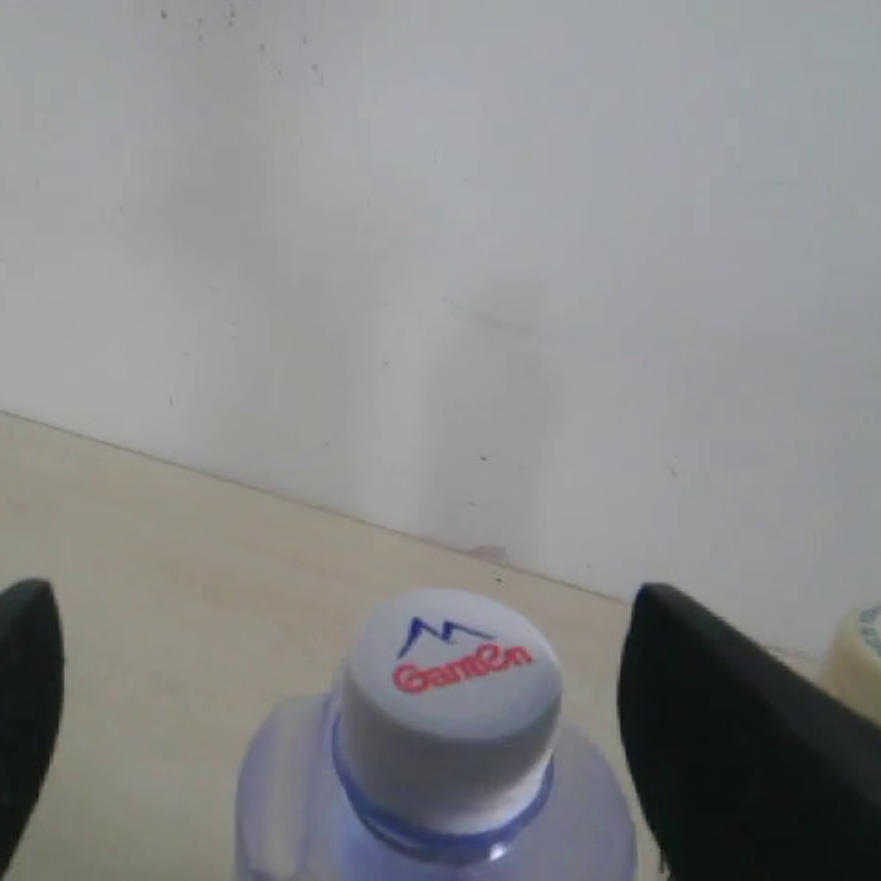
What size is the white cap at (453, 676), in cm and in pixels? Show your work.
True size ~ 3.6 cm
Endpoints: (423, 827), (470, 593)
Apparent size = sqrt((470 - 423)**2 + (827 - 593)**2) = 239 px
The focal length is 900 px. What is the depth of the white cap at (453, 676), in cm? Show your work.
Distance = focal length * true size / apparent size = 900 * 3.6 / 239 = 13.6 cm
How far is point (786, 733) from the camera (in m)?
0.083
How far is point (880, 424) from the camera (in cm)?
42.1
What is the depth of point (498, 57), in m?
0.425
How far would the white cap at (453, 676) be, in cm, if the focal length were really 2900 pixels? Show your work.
Distance = focal length * true size / apparent size = 2900 * 3.6 / 239 = 43.7 cm
